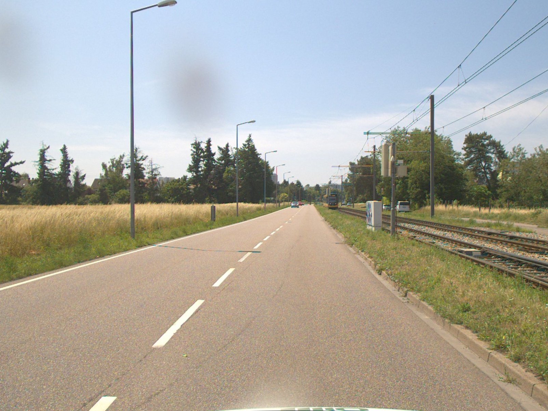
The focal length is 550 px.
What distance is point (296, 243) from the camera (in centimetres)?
2155

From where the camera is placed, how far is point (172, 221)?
29597mm

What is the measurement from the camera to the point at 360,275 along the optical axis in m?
12.1

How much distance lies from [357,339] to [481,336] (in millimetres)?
1362

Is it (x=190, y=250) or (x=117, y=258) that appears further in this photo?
(x=190, y=250)

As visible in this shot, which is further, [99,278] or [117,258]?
[117,258]

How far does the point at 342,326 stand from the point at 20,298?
208 inches

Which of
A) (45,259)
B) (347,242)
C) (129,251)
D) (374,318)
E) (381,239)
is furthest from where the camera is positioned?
(347,242)

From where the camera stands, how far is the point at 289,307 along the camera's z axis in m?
8.36

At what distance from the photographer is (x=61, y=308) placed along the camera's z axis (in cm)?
815

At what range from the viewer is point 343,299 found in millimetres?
9181

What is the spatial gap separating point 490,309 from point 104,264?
9.72 meters

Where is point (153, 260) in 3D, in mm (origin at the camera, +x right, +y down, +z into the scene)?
(-3195, 1393, 14895)

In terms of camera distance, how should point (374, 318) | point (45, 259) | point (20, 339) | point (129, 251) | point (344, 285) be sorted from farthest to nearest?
point (129, 251)
point (45, 259)
point (344, 285)
point (374, 318)
point (20, 339)

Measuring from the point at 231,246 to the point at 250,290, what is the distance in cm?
1006

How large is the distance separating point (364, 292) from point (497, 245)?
41.8 feet

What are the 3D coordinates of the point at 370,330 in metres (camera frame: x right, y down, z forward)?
(1.20, 1.47, 6.82)

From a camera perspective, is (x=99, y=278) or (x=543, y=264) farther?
(x=543, y=264)

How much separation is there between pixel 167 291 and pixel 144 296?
535mm

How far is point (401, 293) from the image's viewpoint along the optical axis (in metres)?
9.66

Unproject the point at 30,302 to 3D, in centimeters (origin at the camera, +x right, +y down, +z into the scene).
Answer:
(-367, 140, 852)

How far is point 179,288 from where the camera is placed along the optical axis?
10.1 metres

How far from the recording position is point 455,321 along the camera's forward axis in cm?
688
